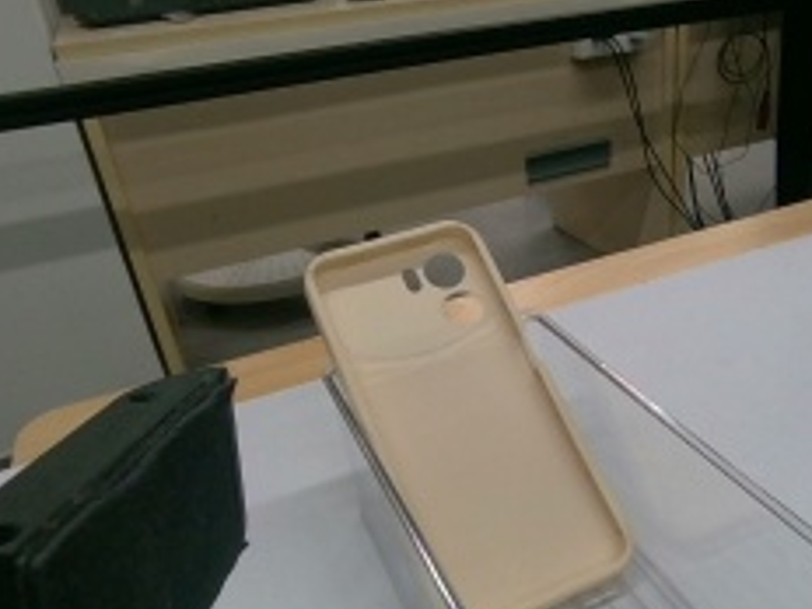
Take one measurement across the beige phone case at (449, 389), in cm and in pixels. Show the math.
Actual size ≈ 16.9 cm
Endpoints: (377, 244), (557, 604)
Size in pixels = √((557 - 377)² + (604 - 244)²) = 402 px
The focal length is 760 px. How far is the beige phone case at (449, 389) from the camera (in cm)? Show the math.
Depth = focal length · actual size / size in pixels = 760 · 16.9 / 402 = 32.0 cm
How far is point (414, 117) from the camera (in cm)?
149.7
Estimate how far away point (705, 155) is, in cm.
185.3
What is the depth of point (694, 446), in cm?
35.4
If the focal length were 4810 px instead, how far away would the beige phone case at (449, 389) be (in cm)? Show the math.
Depth = focal length · actual size / size in pixels = 4810 · 16.9 / 402 = 202.2 cm
